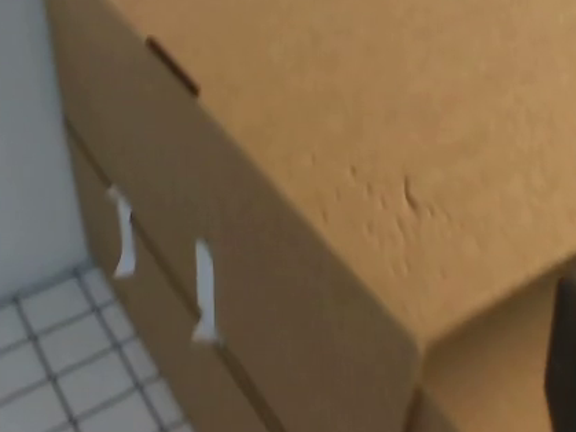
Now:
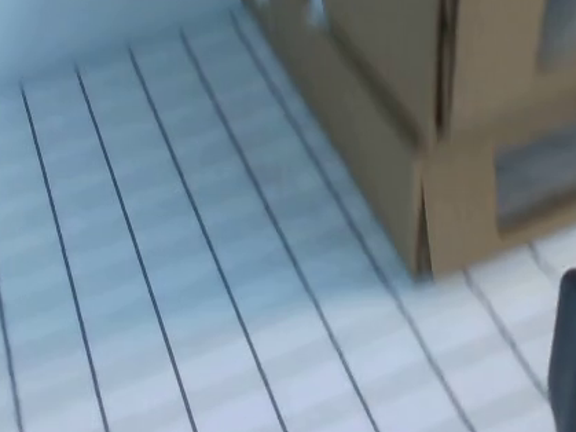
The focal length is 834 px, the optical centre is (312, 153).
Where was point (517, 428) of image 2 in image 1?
out of view
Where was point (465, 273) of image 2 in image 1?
out of view
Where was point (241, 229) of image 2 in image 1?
out of view
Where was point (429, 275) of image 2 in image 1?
out of view
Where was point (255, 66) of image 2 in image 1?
[106, 338]
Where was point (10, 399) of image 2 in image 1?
out of view
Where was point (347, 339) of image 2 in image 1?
out of view
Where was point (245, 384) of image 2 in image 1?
out of view
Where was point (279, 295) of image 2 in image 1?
out of view
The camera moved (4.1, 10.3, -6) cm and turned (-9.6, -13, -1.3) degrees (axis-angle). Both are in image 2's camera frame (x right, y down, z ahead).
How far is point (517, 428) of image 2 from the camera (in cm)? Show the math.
In image 1: out of view, so can't triangulate
Depth by eye ≈ 48.0 cm
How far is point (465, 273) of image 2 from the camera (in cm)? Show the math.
In image 1: out of view, so can't triangulate
Depth by eye ≈ 55.5 cm
